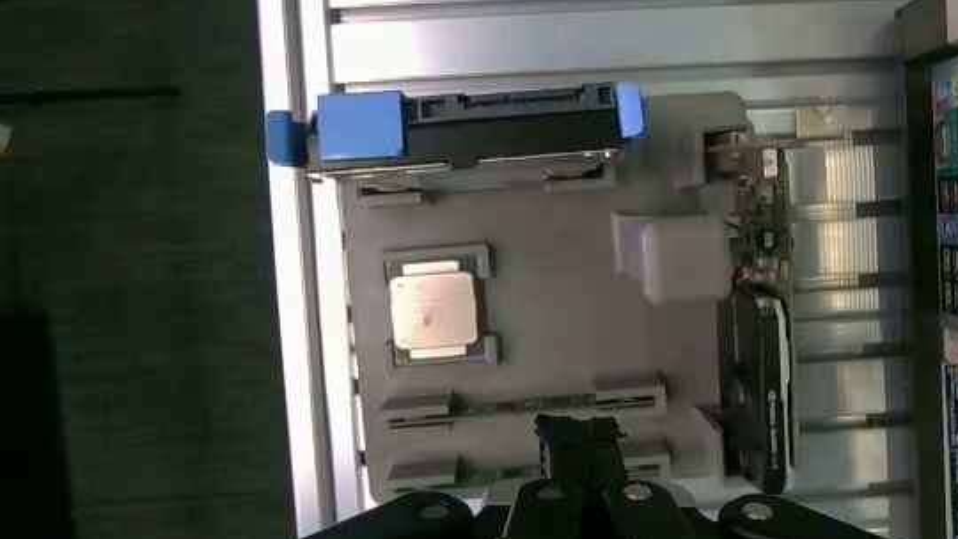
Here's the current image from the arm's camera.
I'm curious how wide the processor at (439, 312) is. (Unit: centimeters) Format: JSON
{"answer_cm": 4}
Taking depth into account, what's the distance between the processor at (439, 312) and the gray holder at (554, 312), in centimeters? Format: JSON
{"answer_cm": 6}
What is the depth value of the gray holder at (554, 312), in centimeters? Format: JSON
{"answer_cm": 37}
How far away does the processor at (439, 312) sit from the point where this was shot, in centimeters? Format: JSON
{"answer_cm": 36}
